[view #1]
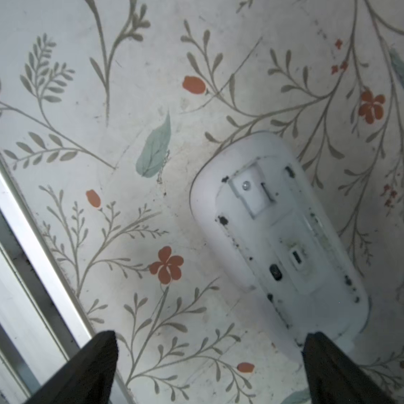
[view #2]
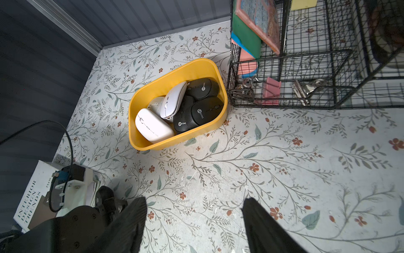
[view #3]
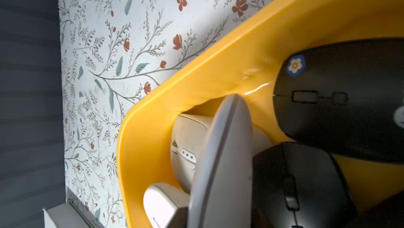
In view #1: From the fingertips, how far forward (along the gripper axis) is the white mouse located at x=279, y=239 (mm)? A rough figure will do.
about 27mm

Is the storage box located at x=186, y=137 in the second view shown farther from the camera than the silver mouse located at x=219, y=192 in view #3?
yes

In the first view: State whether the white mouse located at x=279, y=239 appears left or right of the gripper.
right

